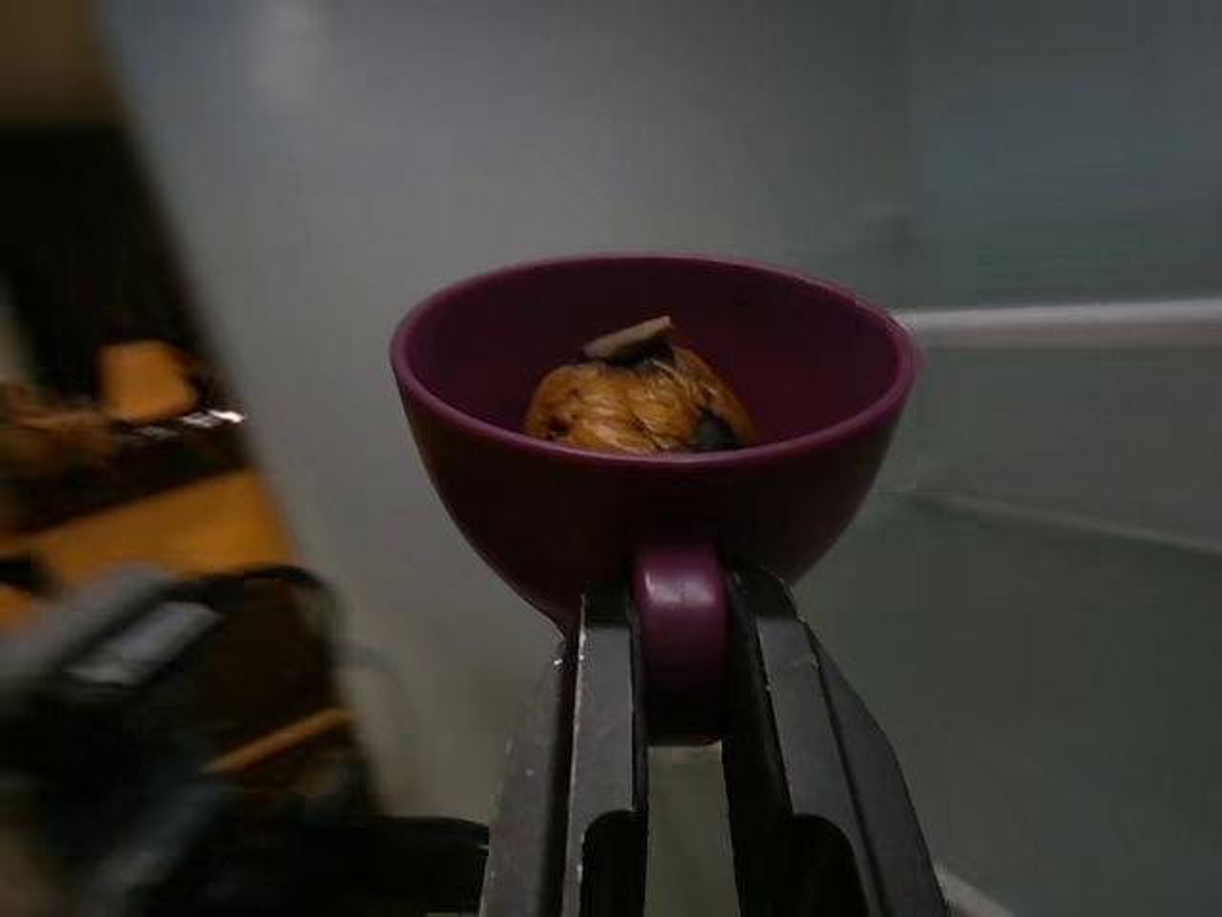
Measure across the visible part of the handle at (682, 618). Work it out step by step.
Actual size ≈ 2.5 cm
Edge pixels: (674, 545), (697, 743)
Size in pixels = √((697 − 674)² + (743 − 545)²) = 199 px
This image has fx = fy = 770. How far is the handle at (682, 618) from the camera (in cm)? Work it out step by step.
Depth = focal length × actual size / size in pixels = 770 × 2.5 / 199 = 9.7 cm
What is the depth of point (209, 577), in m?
0.208
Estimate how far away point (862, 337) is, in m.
0.162
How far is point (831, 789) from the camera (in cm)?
6.8
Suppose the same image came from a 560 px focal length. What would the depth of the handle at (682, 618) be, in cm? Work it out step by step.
Depth = focal length × actual size / size in pixels = 560 × 2.5 / 199 = 7.0 cm
